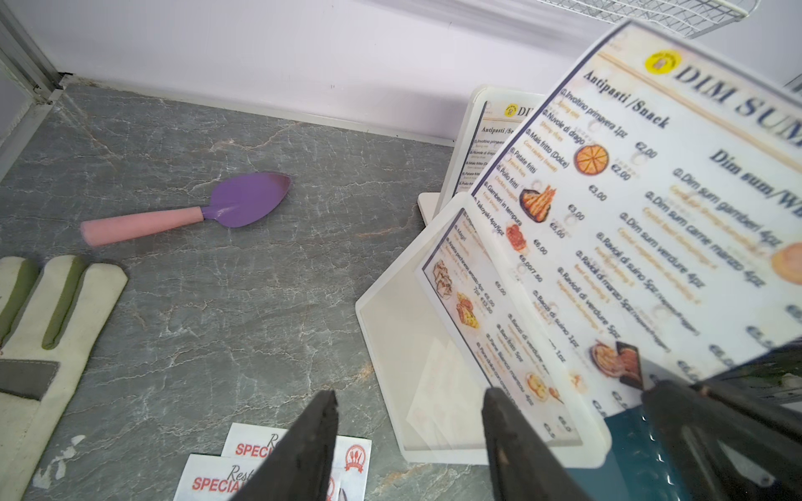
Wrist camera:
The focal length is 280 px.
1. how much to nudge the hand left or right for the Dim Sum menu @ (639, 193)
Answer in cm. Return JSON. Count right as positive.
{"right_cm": 11.3}
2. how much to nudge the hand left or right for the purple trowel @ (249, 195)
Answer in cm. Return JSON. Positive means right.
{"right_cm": -20.9}
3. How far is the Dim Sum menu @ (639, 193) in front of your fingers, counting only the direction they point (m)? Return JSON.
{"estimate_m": 0.070}
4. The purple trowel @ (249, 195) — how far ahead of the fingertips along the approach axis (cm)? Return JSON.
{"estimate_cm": 30.5}
